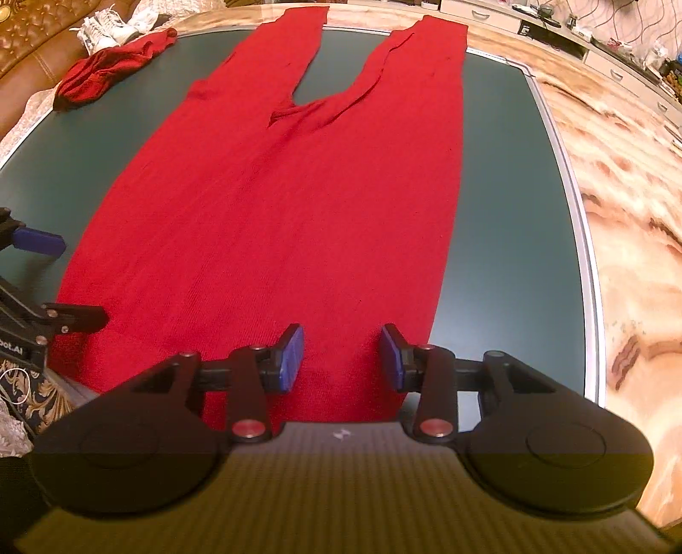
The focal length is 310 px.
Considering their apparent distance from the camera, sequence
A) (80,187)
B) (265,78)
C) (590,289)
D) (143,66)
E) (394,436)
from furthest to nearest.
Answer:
(143,66), (265,78), (80,187), (590,289), (394,436)

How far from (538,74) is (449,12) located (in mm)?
1472

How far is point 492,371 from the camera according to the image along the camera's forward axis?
74 mm

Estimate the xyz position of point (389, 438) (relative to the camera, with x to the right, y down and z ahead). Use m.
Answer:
(0.009, 0.035, 0.055)

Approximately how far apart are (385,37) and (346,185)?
0.36m

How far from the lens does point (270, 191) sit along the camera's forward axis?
0.718 feet

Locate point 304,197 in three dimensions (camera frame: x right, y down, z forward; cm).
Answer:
(-2.8, -4.4, 21.6)

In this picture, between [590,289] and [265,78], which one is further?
[265,78]

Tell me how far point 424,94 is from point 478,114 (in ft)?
0.20

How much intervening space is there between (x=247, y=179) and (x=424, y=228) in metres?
0.13

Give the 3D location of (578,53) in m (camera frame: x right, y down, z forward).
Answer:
(1.414, -1.262, 1.215)

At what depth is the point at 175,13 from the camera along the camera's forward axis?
35.96 inches

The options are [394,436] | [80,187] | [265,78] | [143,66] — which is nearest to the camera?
[394,436]

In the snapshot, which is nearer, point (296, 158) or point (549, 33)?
point (296, 158)

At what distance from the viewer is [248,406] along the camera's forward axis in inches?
2.47

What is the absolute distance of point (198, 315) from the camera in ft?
0.56

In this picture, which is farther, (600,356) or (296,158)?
(296,158)

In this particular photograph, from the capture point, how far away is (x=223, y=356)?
6.22 inches

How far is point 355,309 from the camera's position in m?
0.17

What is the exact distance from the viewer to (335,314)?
0.568ft

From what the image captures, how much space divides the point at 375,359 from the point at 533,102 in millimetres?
378

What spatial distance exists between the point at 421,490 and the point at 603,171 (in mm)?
412

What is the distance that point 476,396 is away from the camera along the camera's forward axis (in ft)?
0.48
